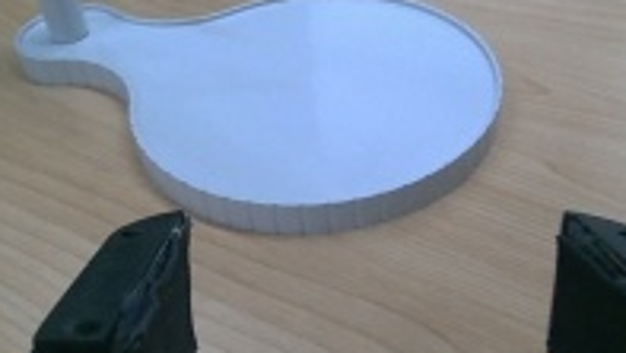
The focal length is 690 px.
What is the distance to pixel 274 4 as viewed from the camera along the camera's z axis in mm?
382

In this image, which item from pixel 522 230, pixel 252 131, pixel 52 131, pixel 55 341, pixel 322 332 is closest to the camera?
pixel 55 341

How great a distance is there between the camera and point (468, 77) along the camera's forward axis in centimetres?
31.8

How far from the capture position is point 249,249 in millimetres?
265

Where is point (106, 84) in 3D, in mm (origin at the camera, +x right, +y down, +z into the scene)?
(-104, -46, 352)

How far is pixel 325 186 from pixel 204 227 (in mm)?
51

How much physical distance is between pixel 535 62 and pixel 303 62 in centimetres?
11.4

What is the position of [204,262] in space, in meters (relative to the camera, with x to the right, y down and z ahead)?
(-0.041, 0.033, 0.262)

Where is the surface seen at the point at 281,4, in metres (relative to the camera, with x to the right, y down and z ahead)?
(-0.017, -0.092, 0.381)

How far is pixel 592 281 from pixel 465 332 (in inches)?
5.84

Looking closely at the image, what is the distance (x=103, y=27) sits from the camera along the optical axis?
379 millimetres

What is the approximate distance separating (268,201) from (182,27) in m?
0.15

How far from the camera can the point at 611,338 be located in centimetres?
8.3

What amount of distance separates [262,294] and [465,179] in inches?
3.83

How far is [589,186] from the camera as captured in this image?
27.7 centimetres

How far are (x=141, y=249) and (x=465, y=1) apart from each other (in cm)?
34.1

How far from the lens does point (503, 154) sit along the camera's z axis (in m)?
0.29

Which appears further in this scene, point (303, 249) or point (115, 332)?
point (303, 249)

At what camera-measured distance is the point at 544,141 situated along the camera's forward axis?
299 millimetres

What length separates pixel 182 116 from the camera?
0.31m

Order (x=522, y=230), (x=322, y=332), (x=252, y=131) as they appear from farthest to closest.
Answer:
(x=252, y=131), (x=522, y=230), (x=322, y=332)

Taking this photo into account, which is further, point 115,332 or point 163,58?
point 163,58

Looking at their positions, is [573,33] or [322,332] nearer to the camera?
[322,332]
